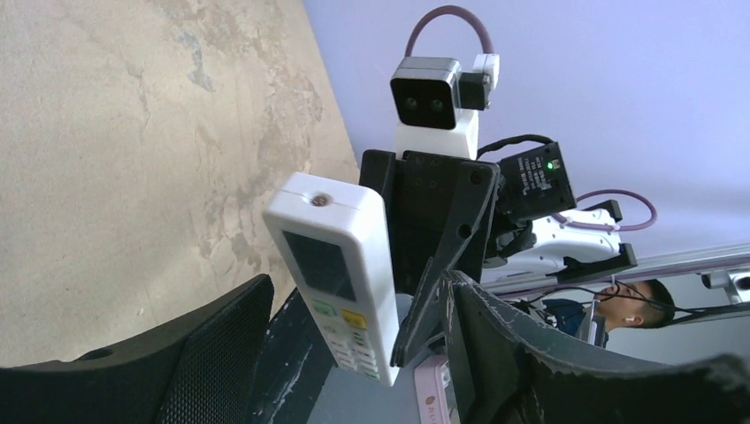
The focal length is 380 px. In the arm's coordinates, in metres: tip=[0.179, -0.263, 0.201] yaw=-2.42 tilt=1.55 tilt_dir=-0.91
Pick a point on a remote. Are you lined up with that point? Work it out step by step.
Remote: pixel (324, 214)
Going straight down, the gripper lands at: (360, 277)
Gap right in the image ≈ -0.042 m
Gap up in the image ≈ -0.003 m
Image right, in the arm's axes = (cos(yaw), sin(yaw)) = (cos(-2.42), sin(-2.42)) = (-0.751, -0.661)
Image up, in the arm's axes = (-sin(yaw), cos(yaw)) = (0.661, -0.751)
Move = gap right * image right + gap up * image up = -0.042 * (-0.751, -0.661) + (-0.003) * (0.661, -0.751) = (0.030, 0.030) m
Goal = tip + move = (0.179, -0.263) + (0.030, 0.030) = (0.209, -0.233) m
Length of the move = sqrt(0.030^2 + 0.030^2) = 0.042 m
Lined up (within 0.02 m)? 0.042 >= 0.02, so no
